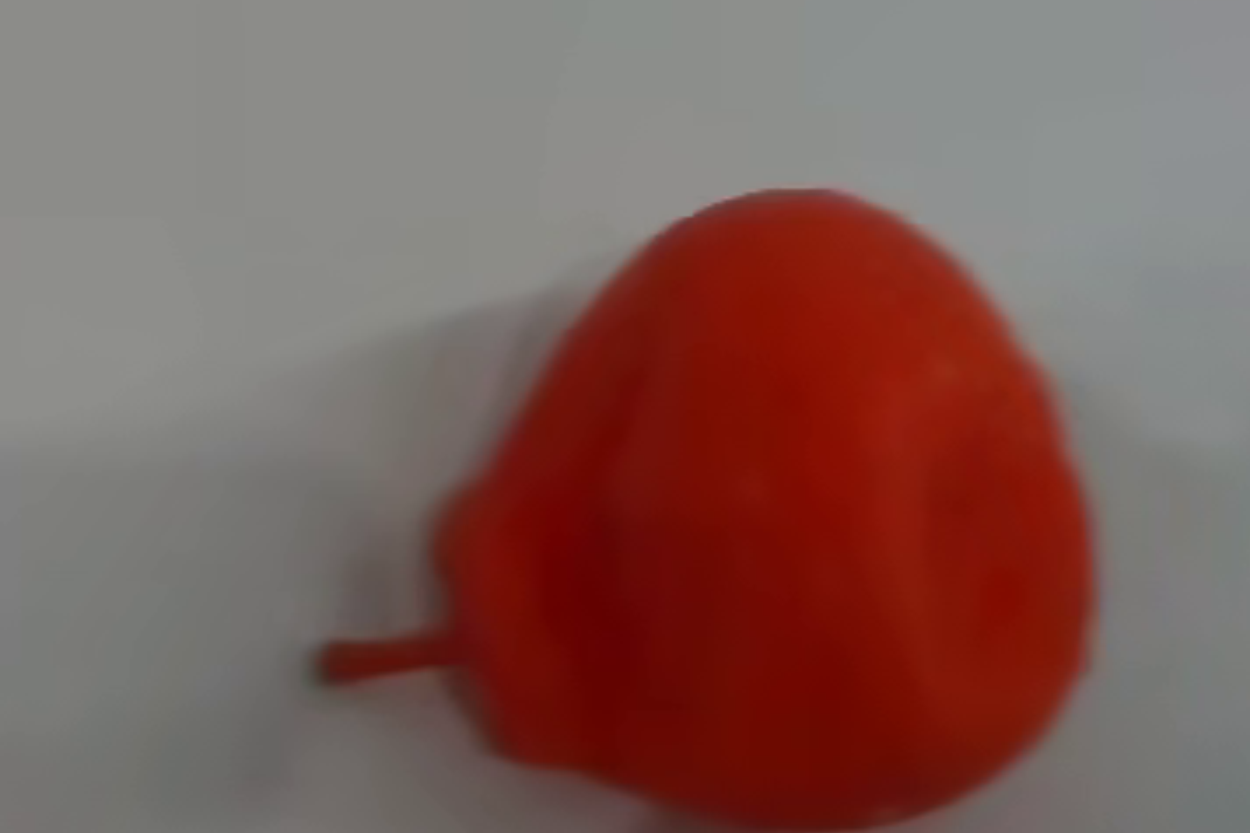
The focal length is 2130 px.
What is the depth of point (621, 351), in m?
0.272
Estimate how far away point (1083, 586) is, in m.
0.256
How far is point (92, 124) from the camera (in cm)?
32.2
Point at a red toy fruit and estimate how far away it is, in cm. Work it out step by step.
Position in the image: (786, 512)
Endpoints: (610, 787), (985, 298)
Apparent span = √((985 - 610)² + (787 - 298)²) = 616 px
Physical span ≈ 7.7 cm
Distance from the camera = focal length · physical span / apparent span = 2130 · 7.7 / 616 = 26.6 cm
